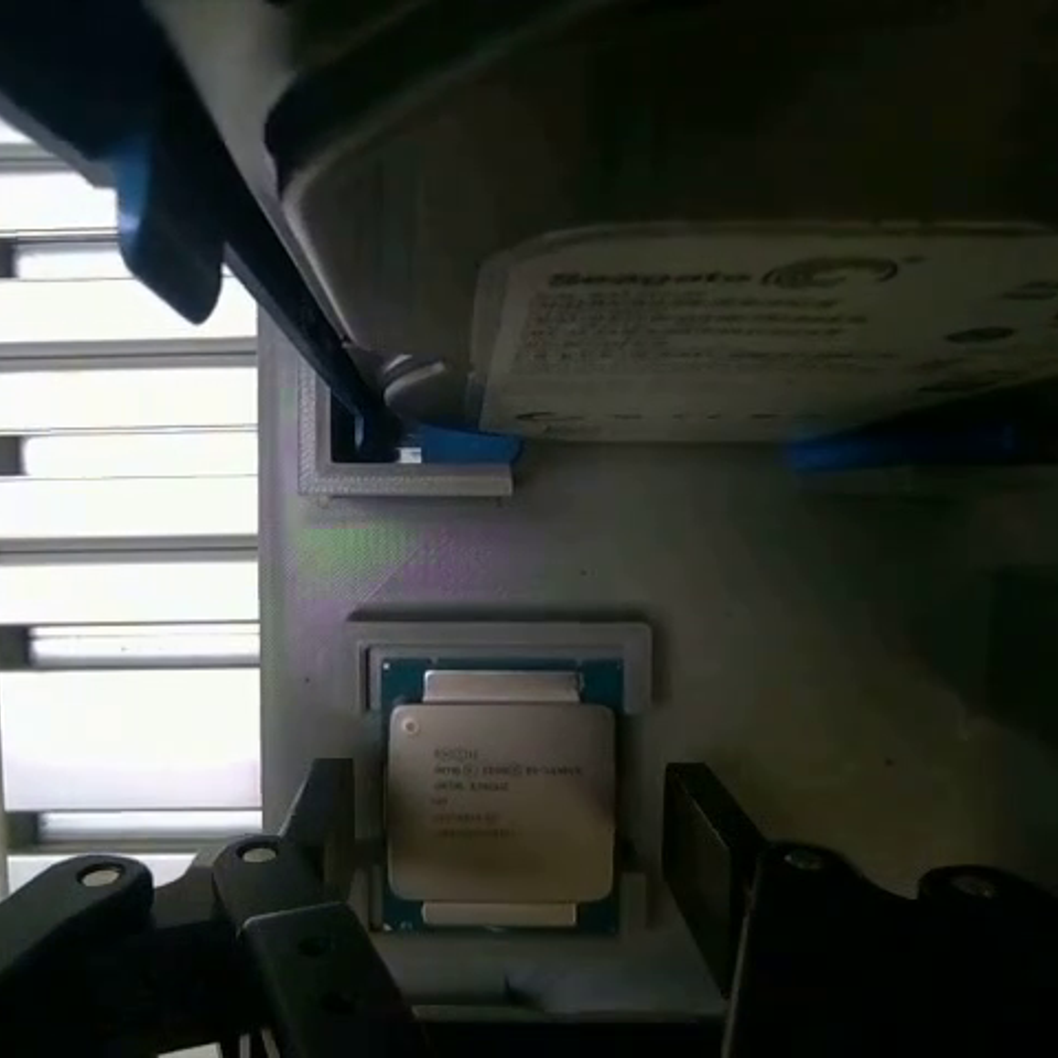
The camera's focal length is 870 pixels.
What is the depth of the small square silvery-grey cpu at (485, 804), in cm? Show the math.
Real size ≈ 4.2 cm
Edges: (386, 804), (613, 804)
Size in pixels = 613 − 386 = 227 px
Distance = focal length × real size / size in pixels = 870 × 4.2 / 227 = 16.1 cm
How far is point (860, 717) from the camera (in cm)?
17.0
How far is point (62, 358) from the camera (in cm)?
17.8
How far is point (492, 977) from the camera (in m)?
0.174
